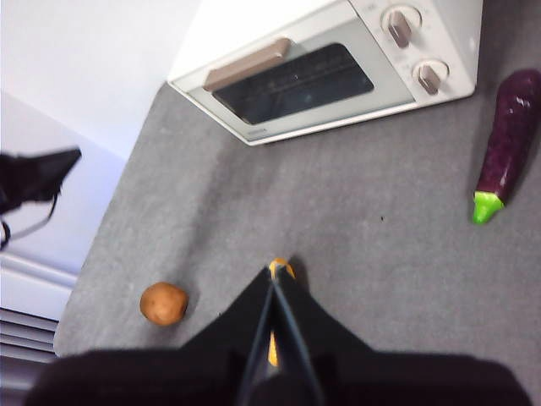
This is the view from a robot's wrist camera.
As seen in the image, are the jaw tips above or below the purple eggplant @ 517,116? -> below
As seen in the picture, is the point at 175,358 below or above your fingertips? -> below
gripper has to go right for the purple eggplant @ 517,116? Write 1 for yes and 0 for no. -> 1
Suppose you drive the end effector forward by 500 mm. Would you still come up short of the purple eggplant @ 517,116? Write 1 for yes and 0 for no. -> 0
